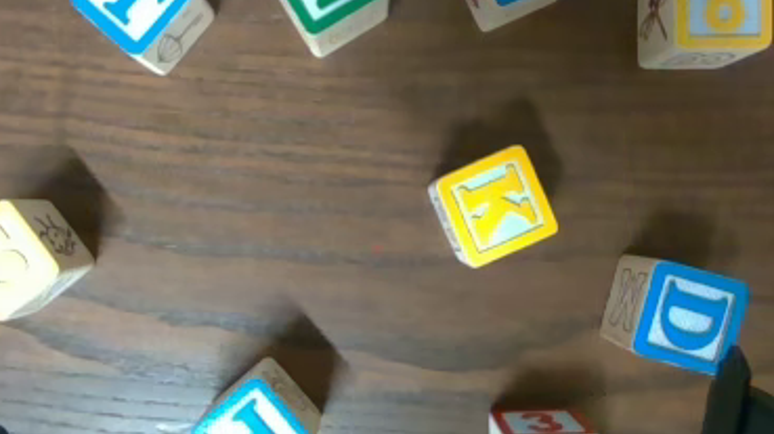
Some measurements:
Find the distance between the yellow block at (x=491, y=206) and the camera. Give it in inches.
8.4 in
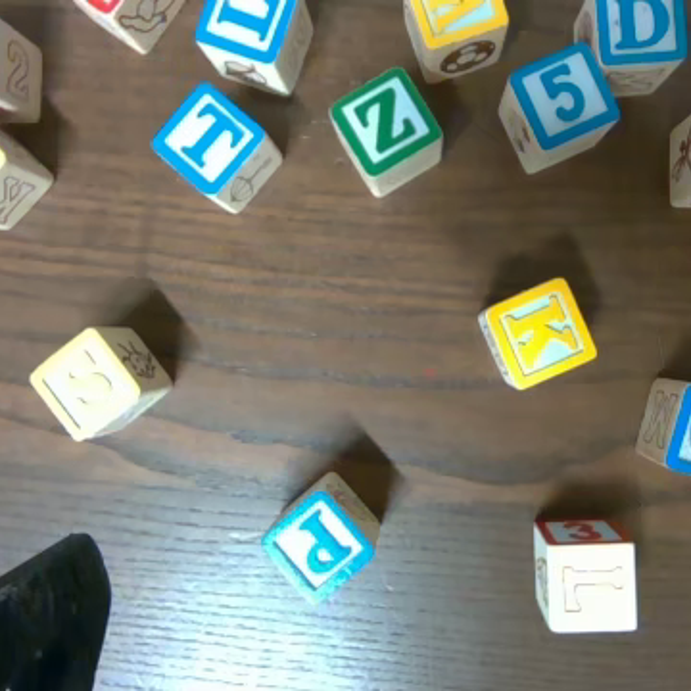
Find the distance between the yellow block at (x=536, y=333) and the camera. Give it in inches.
8.4 in
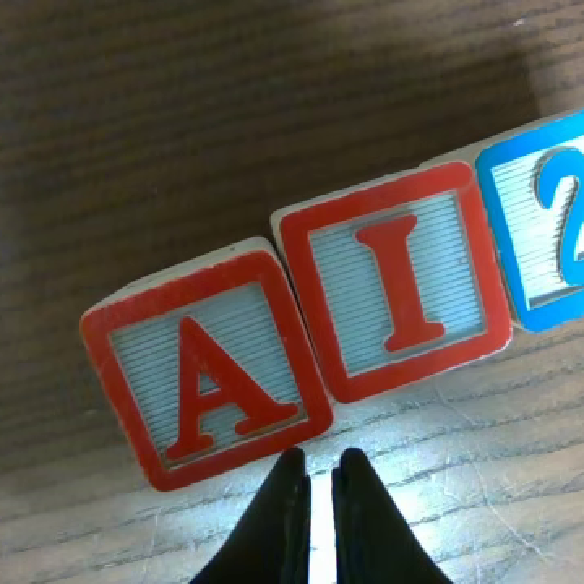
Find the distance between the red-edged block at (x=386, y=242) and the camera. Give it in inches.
3.0 in
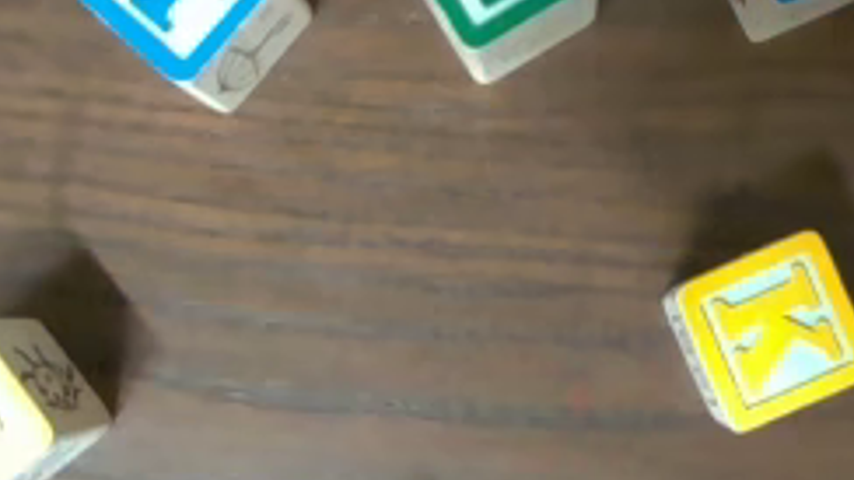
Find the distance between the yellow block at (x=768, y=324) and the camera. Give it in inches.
8.5 in
